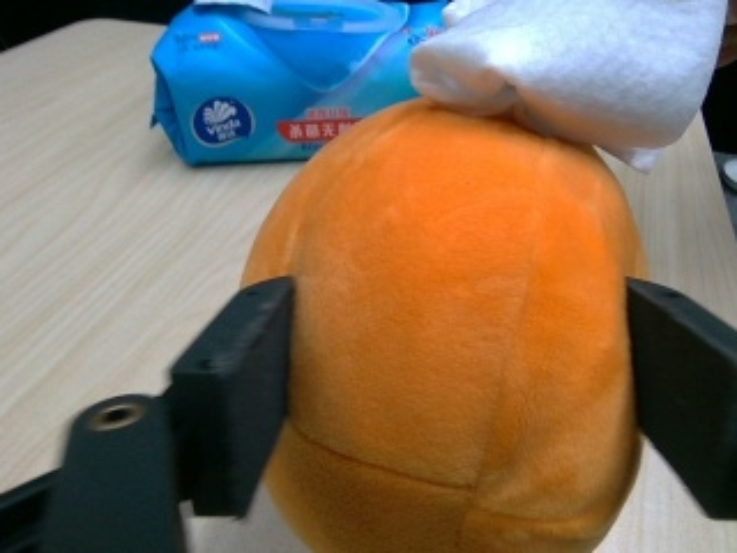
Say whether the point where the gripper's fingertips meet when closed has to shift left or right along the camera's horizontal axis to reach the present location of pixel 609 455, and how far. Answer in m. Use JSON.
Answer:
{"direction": "right", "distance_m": 0.019}

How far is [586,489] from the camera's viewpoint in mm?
74

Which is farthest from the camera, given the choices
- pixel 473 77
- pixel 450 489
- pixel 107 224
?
pixel 107 224

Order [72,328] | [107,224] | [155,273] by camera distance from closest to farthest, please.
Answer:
[72,328], [155,273], [107,224]

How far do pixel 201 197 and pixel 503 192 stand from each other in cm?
25.1

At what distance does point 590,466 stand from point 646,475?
4.71 inches

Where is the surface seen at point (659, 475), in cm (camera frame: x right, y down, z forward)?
(10.3, 7.0, 16.7)

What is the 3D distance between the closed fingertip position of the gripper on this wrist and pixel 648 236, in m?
0.203

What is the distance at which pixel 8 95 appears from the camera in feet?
1.340

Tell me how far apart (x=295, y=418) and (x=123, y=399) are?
2.7 cm

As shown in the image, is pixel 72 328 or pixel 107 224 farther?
pixel 107 224

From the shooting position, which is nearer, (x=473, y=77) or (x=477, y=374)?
(x=477, y=374)

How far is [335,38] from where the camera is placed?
0.936 ft

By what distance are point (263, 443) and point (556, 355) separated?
1.83 inches

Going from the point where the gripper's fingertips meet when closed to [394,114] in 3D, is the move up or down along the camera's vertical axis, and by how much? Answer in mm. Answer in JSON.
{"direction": "up", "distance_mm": 39}

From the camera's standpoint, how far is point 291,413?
85 millimetres

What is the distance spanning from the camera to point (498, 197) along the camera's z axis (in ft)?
0.261

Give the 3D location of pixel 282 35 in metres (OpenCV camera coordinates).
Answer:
(-0.048, -0.136, 0.286)

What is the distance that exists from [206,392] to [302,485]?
0.029 m

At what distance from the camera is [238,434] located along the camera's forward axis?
0.068 metres

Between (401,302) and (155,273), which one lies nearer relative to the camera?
(401,302)

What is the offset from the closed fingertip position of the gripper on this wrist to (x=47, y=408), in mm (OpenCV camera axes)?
(-143, 45, 90)

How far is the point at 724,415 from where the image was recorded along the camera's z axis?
2.54 inches

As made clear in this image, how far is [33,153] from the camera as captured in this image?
0.343 meters

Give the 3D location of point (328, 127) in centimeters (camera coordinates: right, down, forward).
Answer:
(-2.4, -9.0, 30.3)

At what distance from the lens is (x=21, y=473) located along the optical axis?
18.3 cm
